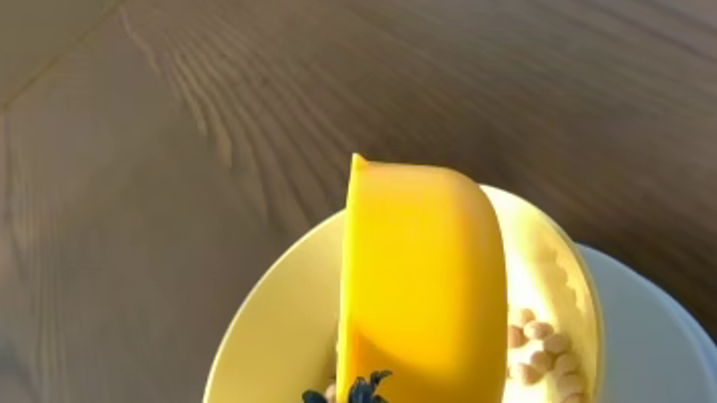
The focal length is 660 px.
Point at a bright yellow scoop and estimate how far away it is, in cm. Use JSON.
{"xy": [421, 287], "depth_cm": 13.0}
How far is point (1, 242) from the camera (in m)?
0.585
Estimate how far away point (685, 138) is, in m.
0.265
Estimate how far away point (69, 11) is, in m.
0.831
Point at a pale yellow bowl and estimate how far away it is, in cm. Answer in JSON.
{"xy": [274, 357], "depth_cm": 22.1}
